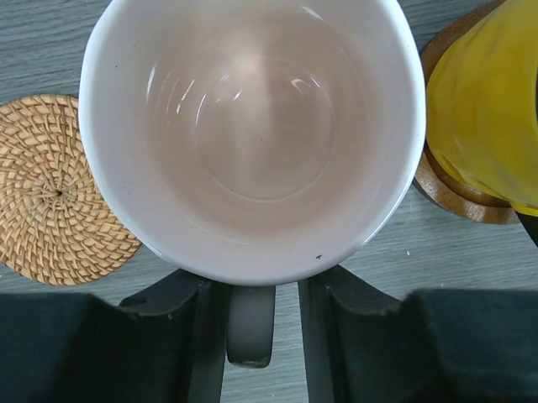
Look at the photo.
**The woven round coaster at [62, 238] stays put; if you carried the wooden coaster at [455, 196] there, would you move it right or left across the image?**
Left.

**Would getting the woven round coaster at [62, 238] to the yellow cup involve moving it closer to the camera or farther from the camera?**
Closer.

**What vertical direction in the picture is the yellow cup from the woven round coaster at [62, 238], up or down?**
Up.

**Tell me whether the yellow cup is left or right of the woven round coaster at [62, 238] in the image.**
Right.

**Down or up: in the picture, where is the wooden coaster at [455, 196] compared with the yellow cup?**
Down.

